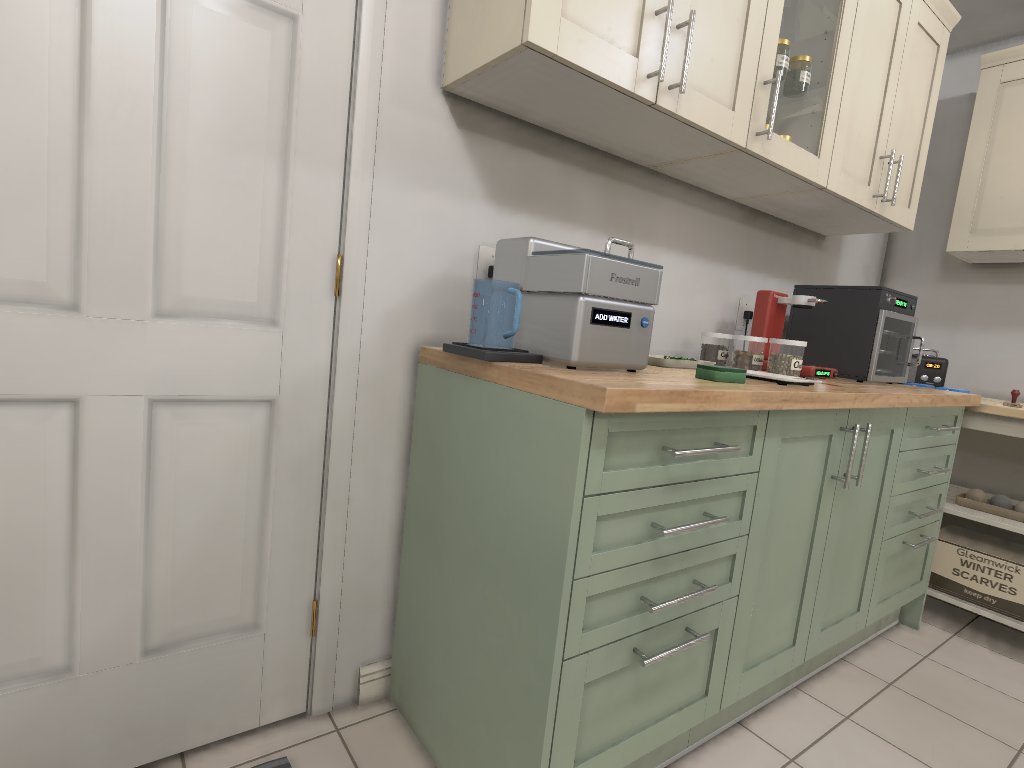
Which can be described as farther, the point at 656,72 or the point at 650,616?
the point at 656,72

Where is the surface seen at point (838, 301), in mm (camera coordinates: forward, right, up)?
(1960, 1156, 292)

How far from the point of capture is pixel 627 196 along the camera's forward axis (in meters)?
1.67

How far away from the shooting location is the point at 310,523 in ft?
4.16

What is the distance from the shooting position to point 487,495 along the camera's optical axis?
1.08 meters

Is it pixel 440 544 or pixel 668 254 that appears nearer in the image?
pixel 440 544

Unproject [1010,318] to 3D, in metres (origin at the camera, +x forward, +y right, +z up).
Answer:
(2.393, 2.155, 0.283)

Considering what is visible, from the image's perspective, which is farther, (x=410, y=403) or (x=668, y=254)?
(x=668, y=254)

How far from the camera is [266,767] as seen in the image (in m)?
1.16

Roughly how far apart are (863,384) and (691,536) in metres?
1.10

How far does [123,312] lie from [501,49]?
86.1cm

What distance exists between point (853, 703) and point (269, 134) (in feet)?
6.93

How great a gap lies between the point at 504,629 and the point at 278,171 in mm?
1005

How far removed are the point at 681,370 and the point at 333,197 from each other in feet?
3.14

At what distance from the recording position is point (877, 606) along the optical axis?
5.875ft

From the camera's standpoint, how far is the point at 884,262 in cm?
278.3

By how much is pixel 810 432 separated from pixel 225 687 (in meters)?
1.46

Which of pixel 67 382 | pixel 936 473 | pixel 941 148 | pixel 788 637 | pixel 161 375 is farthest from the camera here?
pixel 941 148

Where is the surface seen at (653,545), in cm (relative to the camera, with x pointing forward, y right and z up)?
(102.9, 26.3, -30.0)

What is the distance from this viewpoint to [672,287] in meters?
1.86

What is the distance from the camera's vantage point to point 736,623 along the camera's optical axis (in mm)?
1261

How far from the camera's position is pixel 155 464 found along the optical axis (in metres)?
1.08

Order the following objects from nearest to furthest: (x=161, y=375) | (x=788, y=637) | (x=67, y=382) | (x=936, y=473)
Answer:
(x=67, y=382), (x=161, y=375), (x=788, y=637), (x=936, y=473)
